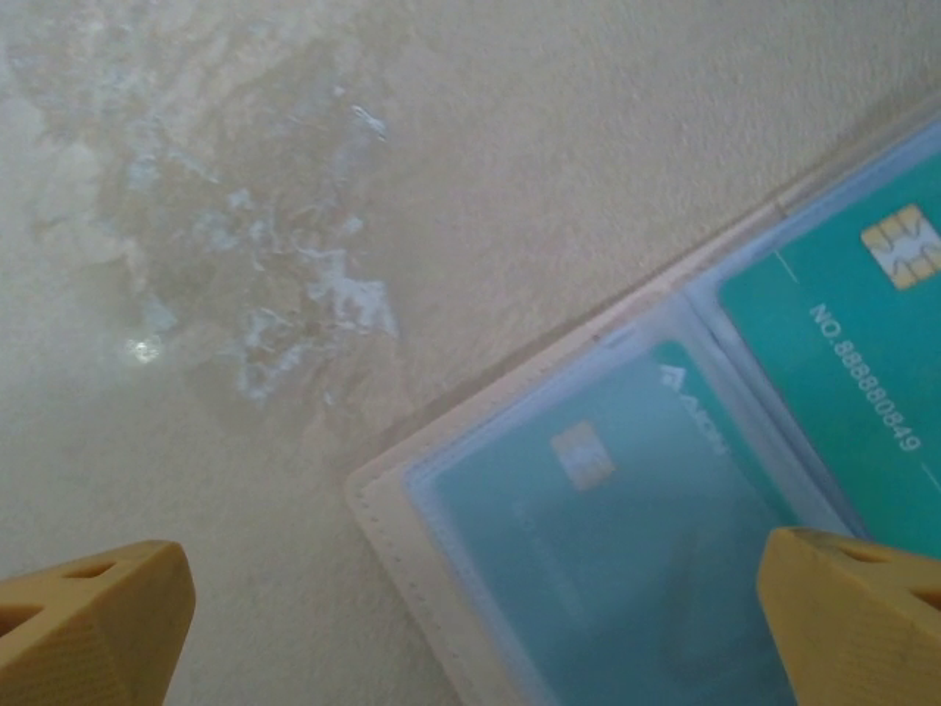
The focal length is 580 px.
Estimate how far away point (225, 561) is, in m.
0.13
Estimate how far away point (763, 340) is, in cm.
10.4
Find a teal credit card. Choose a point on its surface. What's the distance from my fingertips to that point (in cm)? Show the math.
Where the fingertips would meet: at (469, 558), depth: about 9.4 cm
Teal credit card: at (603, 525), depth: about 10.7 cm
Forward = object depth - fingertip depth = 10.7 - 9.4 = 1.3 cm
Right of the fingertips: about 2.5 cm
Down from the fingertips: about -0.1 cm
Total distance = sqrt(forward^2 + right^2 + down^2) = sqrt(1.3^2 + 2.5^2 + (-0.1)^2) = 2.8 cm
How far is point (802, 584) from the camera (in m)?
0.08
